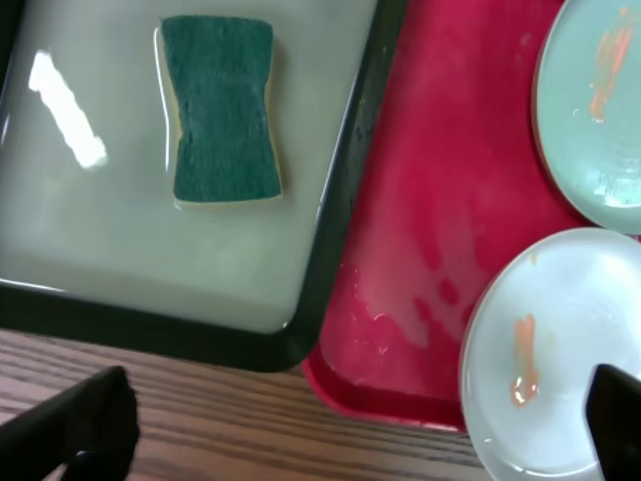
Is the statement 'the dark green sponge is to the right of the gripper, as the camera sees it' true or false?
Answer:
false
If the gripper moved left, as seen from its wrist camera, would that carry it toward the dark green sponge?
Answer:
yes
